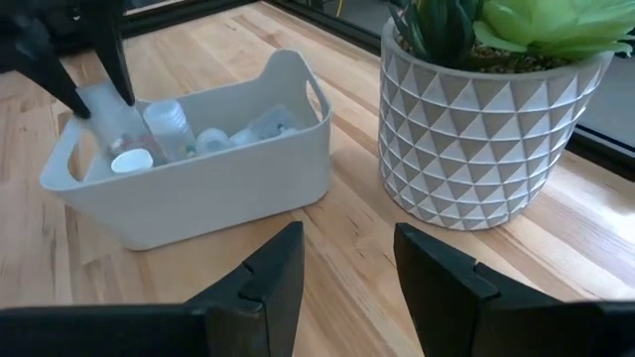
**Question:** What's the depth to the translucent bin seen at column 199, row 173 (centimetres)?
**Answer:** 20.6 centimetres

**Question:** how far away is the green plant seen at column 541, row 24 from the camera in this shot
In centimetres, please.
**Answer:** 14.9 centimetres

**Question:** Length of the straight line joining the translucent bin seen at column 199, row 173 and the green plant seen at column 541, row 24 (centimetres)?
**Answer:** 20.1 centimetres

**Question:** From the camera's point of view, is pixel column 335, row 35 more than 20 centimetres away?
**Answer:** Yes

